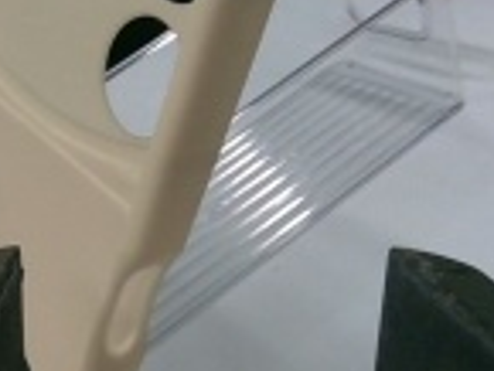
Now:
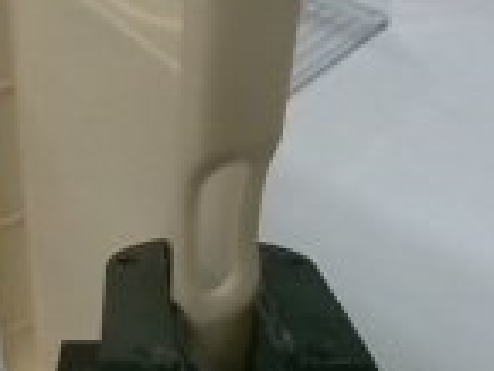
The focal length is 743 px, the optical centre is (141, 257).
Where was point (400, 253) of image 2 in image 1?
hidden
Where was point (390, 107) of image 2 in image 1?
[464, 190]
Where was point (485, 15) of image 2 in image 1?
out of view
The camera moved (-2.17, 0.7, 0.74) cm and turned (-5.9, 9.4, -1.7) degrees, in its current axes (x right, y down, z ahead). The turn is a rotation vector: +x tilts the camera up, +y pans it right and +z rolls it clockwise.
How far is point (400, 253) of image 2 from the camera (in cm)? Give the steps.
Same point in image 1: hidden, so can't triangulate
Depth by eye ≈ 26.9 cm
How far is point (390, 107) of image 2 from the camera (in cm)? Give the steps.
Same point in image 1: (464, 190)
Lens distortion: small
Corrected for the turn = (464, 190) rotated by (5.9, -9.4, 1.7) degrees = (334, 125)
Shift in x = 334 - 390 = -56 px
Pixels from centre = 334 - 141 = 193 px
Depth = (focal length * move right - pixels from centre * move ahead) / shift = (743 * (-2.17) - 193 * 0.74) / (-56) = (-1612.31 - 142.82) / (-56) = -1755.13 / (-56) = 31.3 cm
